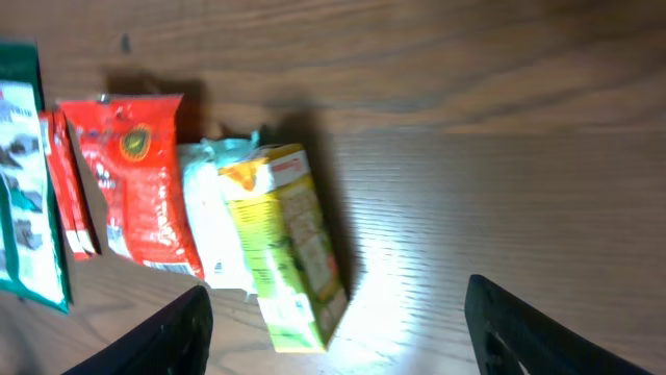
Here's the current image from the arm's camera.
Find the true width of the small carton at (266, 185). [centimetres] 6.0
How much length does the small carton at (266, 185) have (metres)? 0.134
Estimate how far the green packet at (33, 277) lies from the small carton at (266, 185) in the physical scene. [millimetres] 379
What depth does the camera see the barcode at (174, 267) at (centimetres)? 28.7
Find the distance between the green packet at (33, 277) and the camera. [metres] 0.392
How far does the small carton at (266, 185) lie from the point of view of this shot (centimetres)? 20.2
